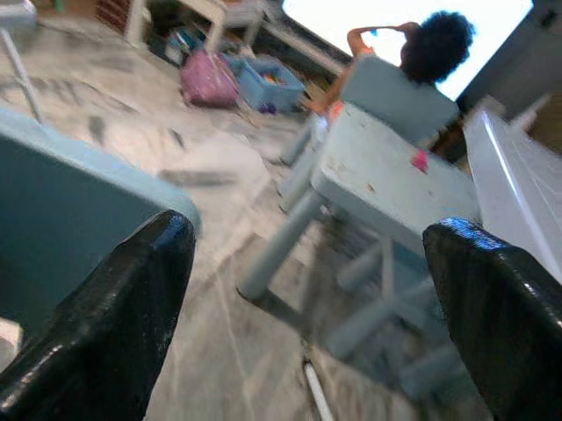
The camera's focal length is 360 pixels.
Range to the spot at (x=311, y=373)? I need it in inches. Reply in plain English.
36 inches from the camera.
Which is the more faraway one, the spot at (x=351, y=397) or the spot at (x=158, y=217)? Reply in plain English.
I'd go with the spot at (x=351, y=397).
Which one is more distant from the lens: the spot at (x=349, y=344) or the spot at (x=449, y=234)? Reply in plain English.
The spot at (x=349, y=344) sits farther back.
